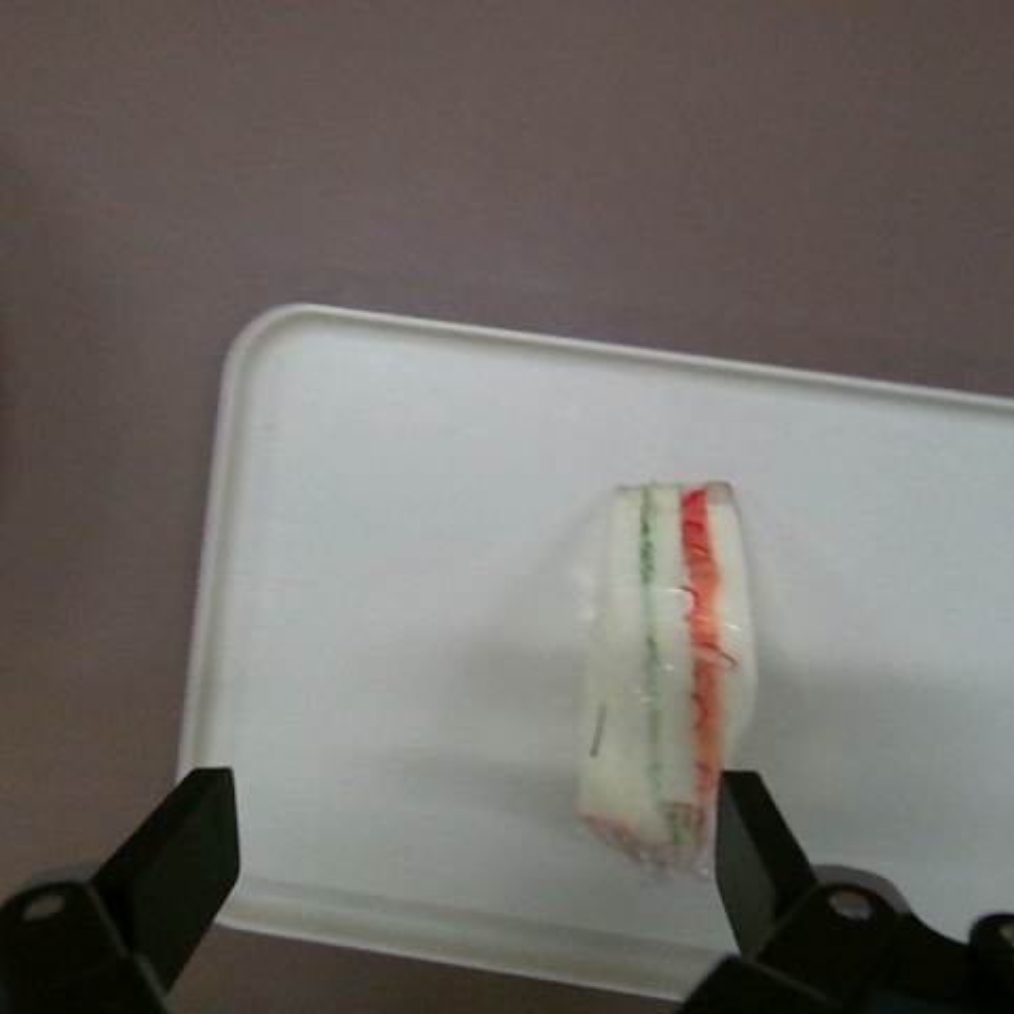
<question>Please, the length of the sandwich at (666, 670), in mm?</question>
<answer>Around 147 mm long.</answer>
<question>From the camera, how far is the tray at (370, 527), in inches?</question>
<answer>About 13.6 in from the camera.</answer>
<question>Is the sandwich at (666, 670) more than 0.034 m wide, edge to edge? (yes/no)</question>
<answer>Yes</answer>
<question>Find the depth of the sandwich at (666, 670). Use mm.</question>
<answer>Somewhere near 298 mm.</answer>
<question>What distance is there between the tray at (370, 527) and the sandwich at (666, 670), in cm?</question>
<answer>~13.7 cm</answer>
